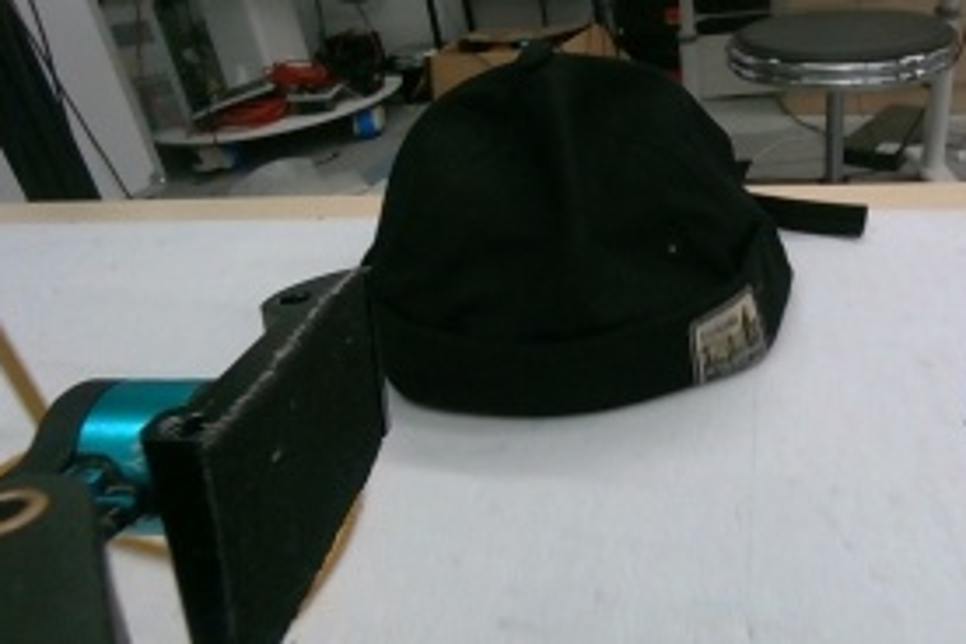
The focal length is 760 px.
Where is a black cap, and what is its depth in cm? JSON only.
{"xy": [579, 278], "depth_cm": 27.4}
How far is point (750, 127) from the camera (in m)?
2.542
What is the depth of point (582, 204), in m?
0.287
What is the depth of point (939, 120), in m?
1.793
